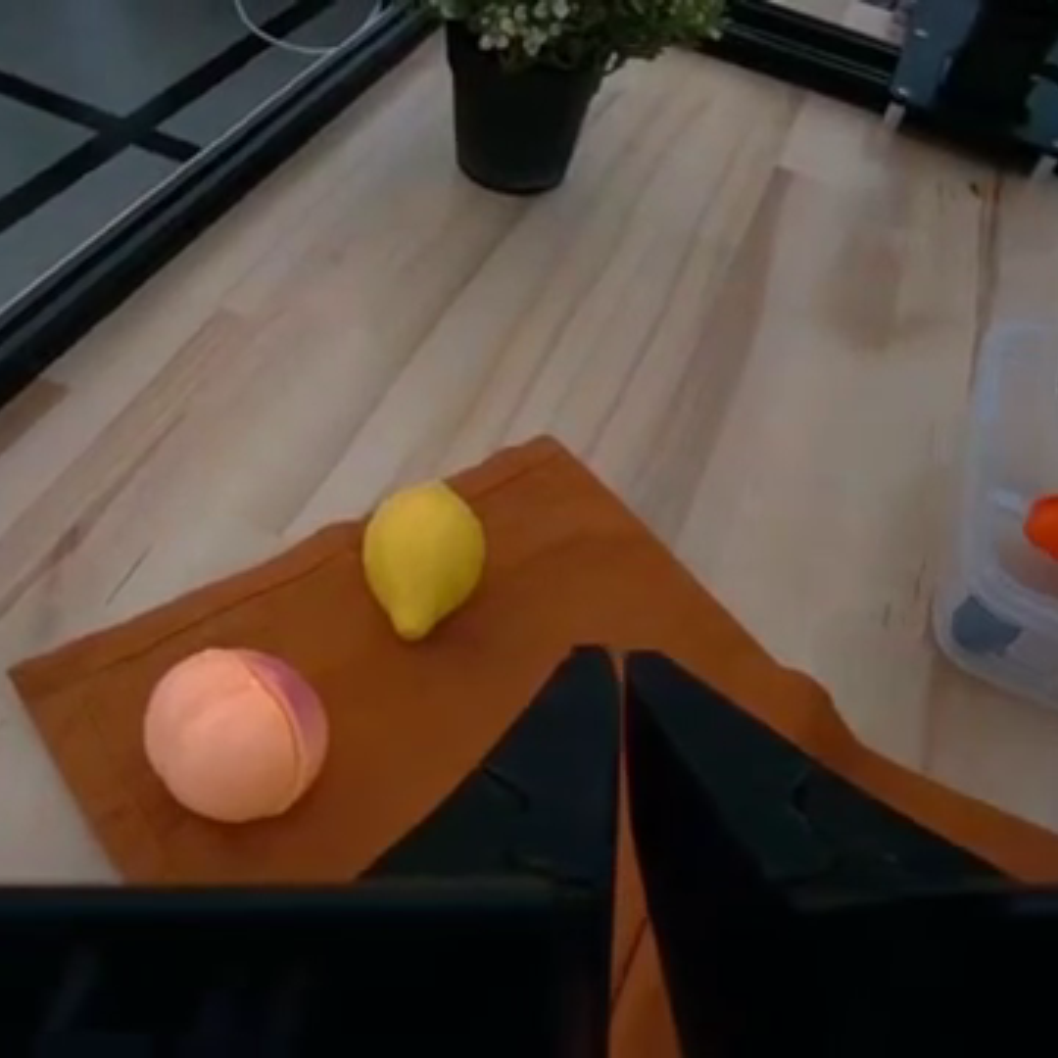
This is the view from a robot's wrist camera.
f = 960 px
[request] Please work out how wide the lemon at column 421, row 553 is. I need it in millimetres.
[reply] about 44 millimetres
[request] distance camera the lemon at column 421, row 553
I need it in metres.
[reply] about 0.330 metres
